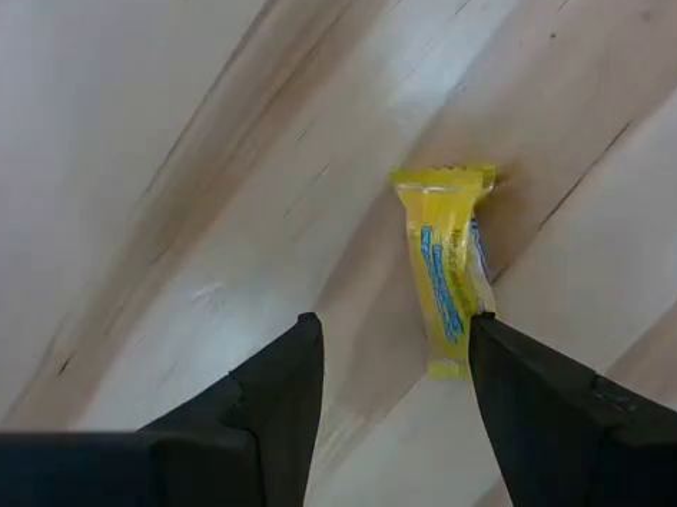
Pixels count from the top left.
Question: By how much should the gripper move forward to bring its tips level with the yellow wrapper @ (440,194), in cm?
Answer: 0.9

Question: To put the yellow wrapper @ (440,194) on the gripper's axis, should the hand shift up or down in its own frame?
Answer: up

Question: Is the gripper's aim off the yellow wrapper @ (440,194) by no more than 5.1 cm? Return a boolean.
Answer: true

